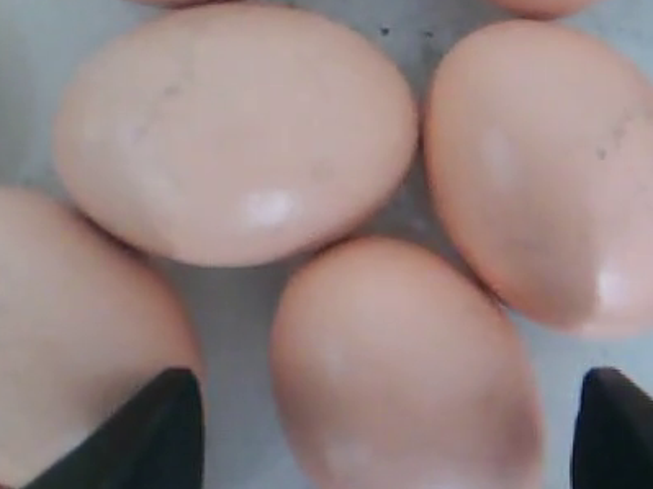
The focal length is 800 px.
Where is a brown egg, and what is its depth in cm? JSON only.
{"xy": [406, 383], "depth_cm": 12.3}
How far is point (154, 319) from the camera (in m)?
0.12
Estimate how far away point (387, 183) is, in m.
0.13
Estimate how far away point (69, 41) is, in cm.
15.5
